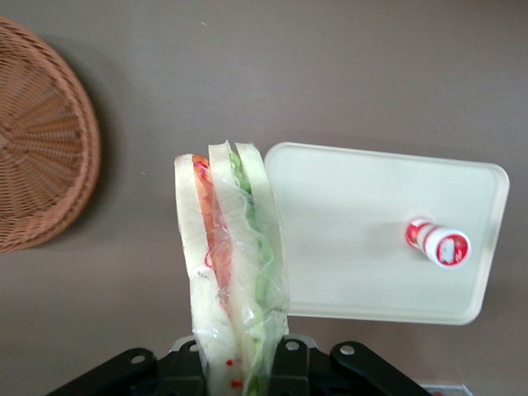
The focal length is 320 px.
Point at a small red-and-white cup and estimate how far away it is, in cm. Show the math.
Position in the image: (438, 242)
Edges: (431, 260), (442, 226)
Apparent size = √((442 − 431)² + (260 − 226)²) = 36 px
Physical size ≈ 4.8 cm
Depth = focal length × physical size / apparent size = 320 × 4.8 / 36 = 42.7 cm
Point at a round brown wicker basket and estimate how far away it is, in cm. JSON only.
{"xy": [40, 145], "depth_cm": 43.1}
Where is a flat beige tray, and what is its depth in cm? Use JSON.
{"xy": [355, 214], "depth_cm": 48.9}
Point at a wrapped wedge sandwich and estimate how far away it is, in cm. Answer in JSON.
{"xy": [233, 272], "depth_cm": 12.7}
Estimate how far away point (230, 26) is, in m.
0.43
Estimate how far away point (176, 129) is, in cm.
44.9
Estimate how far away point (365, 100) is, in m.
0.46
